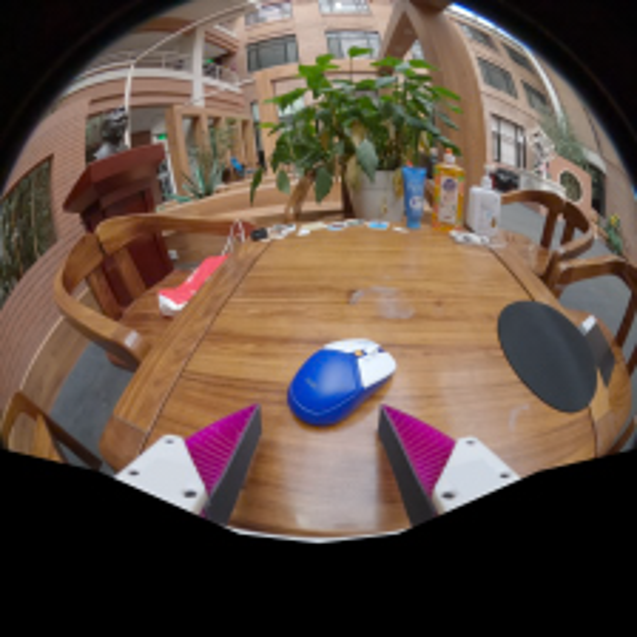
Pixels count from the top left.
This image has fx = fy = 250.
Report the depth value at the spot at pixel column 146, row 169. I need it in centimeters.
104.2
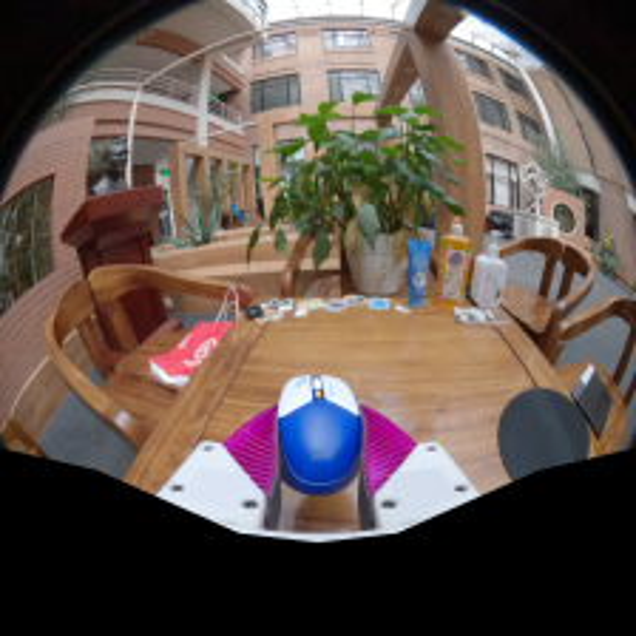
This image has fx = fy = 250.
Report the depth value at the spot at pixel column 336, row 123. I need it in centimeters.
417.3
